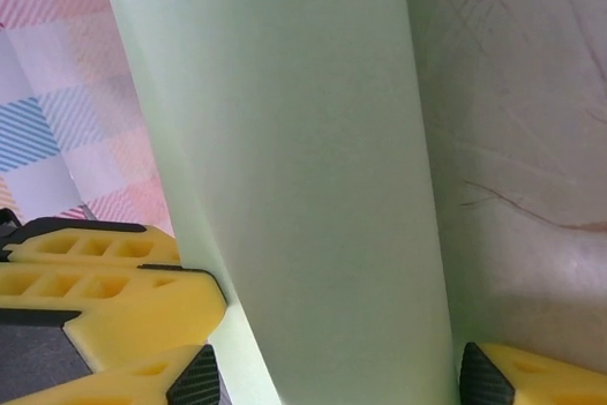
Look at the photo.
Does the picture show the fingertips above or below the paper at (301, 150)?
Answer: Below.
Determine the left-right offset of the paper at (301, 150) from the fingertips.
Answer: Left: 0.6 cm.
